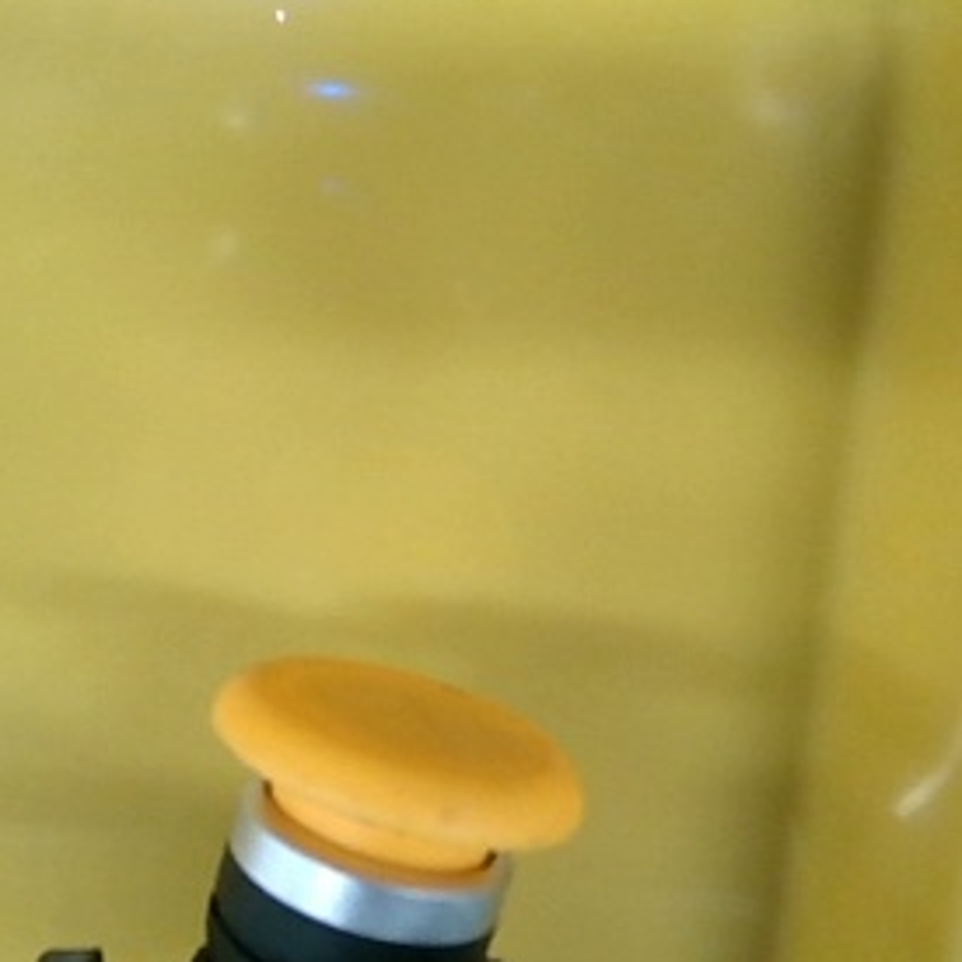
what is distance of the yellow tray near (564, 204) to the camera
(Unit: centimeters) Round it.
Roughly 16 centimeters.
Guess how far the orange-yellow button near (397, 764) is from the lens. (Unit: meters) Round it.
Roughly 0.13 meters from the viewpoint.
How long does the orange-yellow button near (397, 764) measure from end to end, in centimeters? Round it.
I'd guess 4 centimeters.
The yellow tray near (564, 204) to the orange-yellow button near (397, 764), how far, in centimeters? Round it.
The distance is about 7 centimeters.
